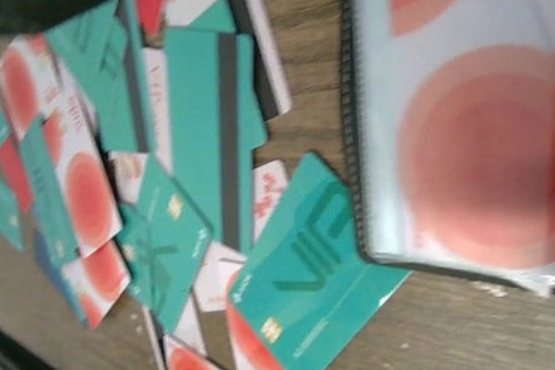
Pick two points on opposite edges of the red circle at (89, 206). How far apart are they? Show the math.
Real span: about 5.3 cm
Edge pixels: (89, 154), (89, 244)
Span in pixels = 244 - 154 = 90 px
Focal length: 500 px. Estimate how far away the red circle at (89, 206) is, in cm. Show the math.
Depth = focal length * real span / span in pixels = 500 * 5.3 / 90 = 29.4 cm
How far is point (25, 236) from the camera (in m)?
0.380
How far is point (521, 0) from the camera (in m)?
0.104
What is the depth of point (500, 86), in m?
0.112
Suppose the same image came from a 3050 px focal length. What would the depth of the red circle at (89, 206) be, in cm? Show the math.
Depth = focal length * real span / span in pixels = 3050 * 5.3 / 90 = 179.6 cm
